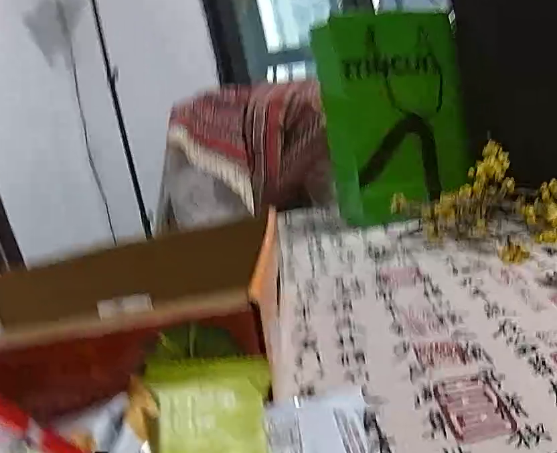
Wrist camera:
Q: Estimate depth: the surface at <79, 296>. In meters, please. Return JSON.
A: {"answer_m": 0.47}
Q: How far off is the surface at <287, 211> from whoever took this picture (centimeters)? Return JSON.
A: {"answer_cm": 126}
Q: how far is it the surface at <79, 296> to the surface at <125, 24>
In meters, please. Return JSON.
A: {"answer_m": 1.60}
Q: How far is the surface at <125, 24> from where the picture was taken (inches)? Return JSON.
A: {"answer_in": 69}
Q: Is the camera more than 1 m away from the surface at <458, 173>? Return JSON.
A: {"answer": false}
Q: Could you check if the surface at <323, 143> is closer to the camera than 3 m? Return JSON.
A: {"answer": true}
